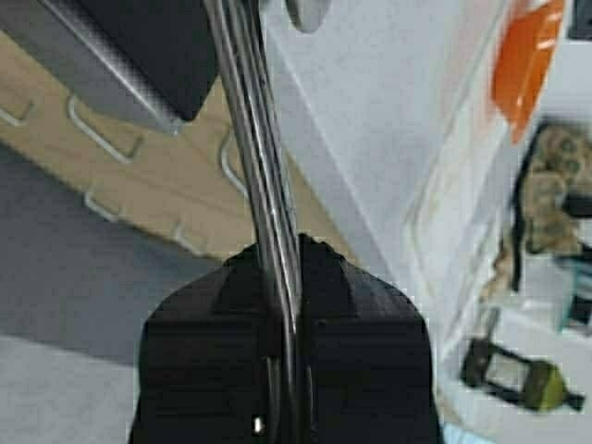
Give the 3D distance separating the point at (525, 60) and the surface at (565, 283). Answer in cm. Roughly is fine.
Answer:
95cm
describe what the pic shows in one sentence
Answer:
A tilted, blurry wrist-camera view of a kitchen-like area, with a black gripper and a long shiny metal strip in front of wooden drawers and a white counter with assorted items on it.
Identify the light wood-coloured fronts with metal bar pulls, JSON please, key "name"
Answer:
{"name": "drawers"}
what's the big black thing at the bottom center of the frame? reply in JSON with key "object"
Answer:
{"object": "robot gripper"}
